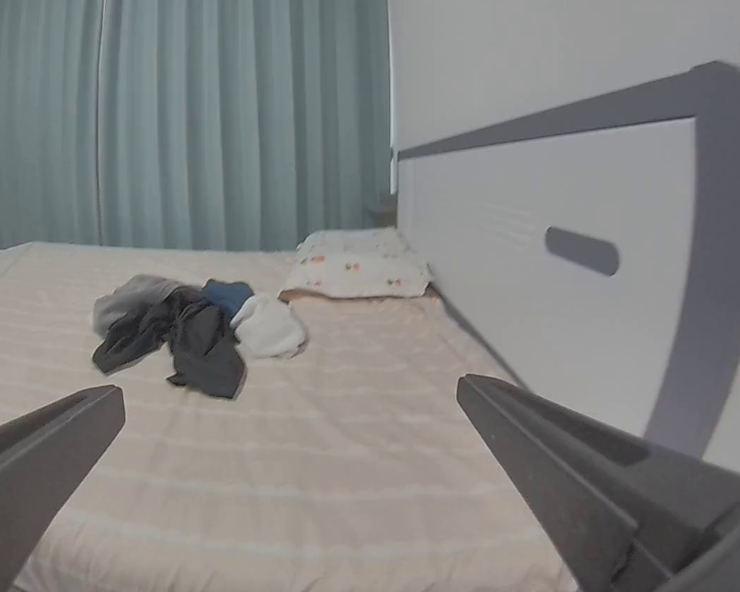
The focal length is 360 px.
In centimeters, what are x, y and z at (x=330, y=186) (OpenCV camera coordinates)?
(-20.3, -58.4, 191.1)

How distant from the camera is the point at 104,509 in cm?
32.3

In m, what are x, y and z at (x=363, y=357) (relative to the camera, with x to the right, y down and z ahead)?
(-0.011, 0.122, 0.749)

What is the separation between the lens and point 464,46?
2.481 ft

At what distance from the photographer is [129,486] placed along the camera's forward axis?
364 millimetres

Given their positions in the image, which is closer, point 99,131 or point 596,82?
point 596,82

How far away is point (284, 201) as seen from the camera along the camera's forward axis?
185.7cm

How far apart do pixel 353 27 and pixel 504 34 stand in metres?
1.425

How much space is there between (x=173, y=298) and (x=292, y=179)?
1.235 m

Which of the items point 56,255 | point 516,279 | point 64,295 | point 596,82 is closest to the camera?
point 596,82

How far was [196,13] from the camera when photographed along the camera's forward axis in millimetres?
1435

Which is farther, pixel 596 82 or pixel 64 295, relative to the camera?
pixel 64 295

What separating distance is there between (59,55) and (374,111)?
2008mm

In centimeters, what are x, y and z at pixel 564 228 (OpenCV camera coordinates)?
(27.4, -8.1, 49.1)

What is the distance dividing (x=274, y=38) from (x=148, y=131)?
2.913 feet

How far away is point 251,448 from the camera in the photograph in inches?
18.74

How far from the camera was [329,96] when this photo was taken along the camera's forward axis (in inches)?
67.66

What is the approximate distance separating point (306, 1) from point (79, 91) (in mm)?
1479

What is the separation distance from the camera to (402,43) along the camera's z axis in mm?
1377

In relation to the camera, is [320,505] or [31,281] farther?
[31,281]

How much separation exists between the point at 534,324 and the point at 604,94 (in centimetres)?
34.8

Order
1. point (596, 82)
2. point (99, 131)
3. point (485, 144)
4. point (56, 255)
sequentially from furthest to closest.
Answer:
point (99, 131), point (56, 255), point (485, 144), point (596, 82)

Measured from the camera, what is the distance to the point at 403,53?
1387mm
